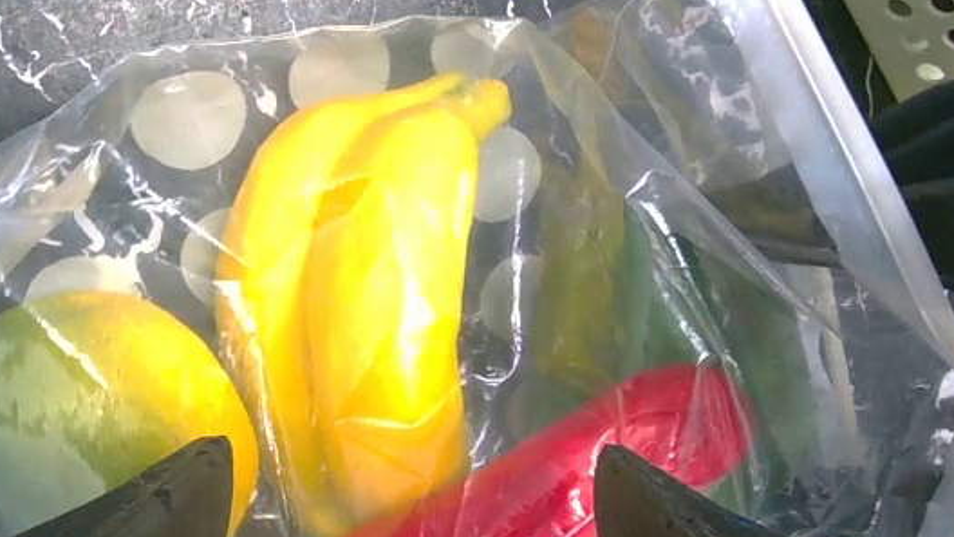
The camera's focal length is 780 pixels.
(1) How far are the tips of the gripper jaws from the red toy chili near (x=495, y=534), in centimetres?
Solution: 3.1 centimetres
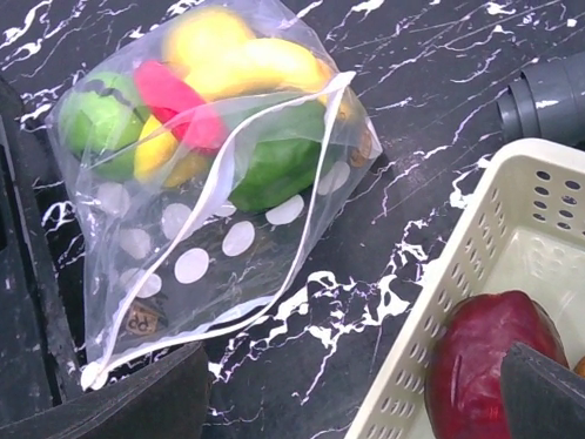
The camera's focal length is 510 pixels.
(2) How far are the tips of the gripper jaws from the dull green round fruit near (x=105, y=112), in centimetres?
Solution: 30.3 centimetres
